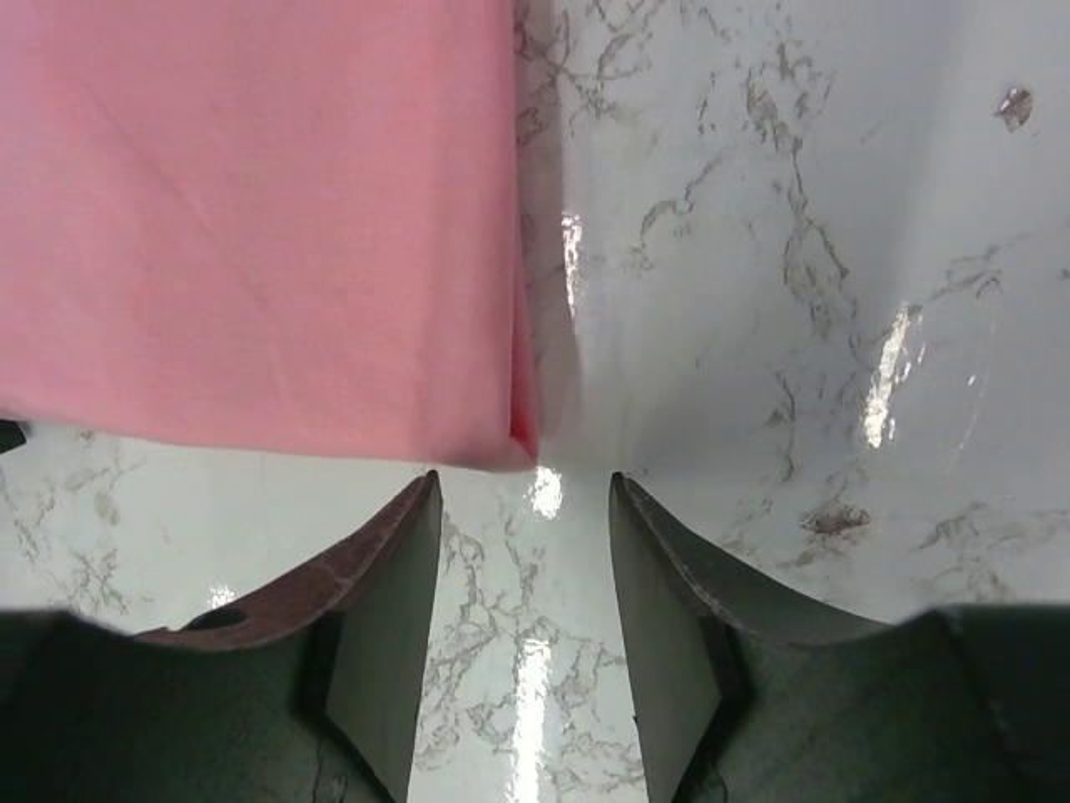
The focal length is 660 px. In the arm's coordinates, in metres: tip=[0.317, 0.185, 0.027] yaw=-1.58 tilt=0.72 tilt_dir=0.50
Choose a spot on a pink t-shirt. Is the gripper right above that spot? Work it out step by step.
Pink t-shirt: pixel (251, 218)
Going straight down, the gripper lands at: (550, 470)
Gap right in the picture ≈ -0.073 m
Gap up in the picture ≈ 0.062 m
Picture right, in the arm's axes = (cos(yaw), sin(yaw)) = (cos(-1.58), sin(-1.58)) = (-0.009, -1.000)
Picture up, in the arm's axes = (-sin(yaw), cos(yaw)) = (1.000, -0.009)
Move = gap right × picture right + gap up × picture up = -0.073 × (-0.009, -1.000) + 0.062 × (1.000, -0.009) = (0.063, 0.072) m
Goal = tip + move = (0.317, 0.185) + (0.063, 0.072) = (0.380, 0.257) m
Distance to move = √(0.063² + 0.072²) = 0.096 m
Lined up (within 0.02 m)? 0.096 ≥ 0.02, so no
